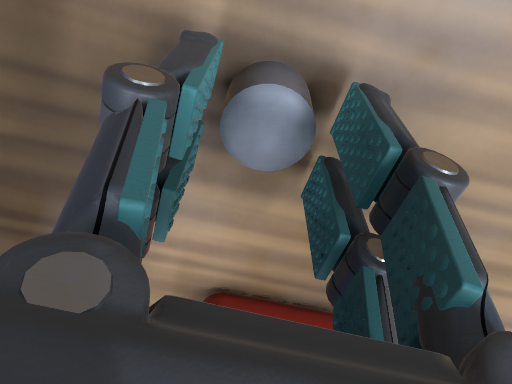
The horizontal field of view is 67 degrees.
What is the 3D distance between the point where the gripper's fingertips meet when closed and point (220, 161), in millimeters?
50

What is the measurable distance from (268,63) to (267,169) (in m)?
0.040

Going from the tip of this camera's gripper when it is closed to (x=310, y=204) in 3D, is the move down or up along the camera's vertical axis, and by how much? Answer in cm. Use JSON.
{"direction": "down", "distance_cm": 1.9}

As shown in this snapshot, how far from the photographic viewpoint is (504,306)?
22.5cm

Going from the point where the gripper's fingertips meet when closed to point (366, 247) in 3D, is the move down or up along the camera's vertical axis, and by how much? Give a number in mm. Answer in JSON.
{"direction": "down", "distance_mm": 29}

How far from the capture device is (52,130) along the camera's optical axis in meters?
0.169

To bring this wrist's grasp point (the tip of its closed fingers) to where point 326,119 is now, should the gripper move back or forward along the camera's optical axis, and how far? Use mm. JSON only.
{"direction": "forward", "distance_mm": 33}

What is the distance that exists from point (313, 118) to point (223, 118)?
0.102ft

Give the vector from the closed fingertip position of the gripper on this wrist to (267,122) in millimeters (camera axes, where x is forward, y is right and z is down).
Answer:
(5, 0, -10)

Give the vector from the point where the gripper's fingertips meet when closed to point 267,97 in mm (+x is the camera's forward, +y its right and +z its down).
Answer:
(0, 0, -17)

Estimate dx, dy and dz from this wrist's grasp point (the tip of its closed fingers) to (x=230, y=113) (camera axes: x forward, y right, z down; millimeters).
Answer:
(4, -12, -13)

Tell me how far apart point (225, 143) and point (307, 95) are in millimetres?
34

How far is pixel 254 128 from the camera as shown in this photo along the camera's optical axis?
0.444 feet

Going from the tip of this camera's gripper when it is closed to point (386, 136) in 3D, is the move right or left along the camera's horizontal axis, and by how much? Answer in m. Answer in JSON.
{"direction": "right", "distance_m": 0.030}

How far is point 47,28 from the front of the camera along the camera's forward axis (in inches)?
5.68

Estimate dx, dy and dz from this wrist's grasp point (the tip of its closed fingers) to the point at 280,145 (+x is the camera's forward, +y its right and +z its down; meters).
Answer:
(0.010, 0.005, -0.003)

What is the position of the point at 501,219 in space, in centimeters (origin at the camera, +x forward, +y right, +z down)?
(18.9, 11.9, 1.3)

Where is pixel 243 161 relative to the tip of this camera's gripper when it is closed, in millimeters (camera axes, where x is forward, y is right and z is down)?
(16, -8, 3)

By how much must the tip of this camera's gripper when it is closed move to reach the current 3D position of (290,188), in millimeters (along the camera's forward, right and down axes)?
(54, 13, 12)

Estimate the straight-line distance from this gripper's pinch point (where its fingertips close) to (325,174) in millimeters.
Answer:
24
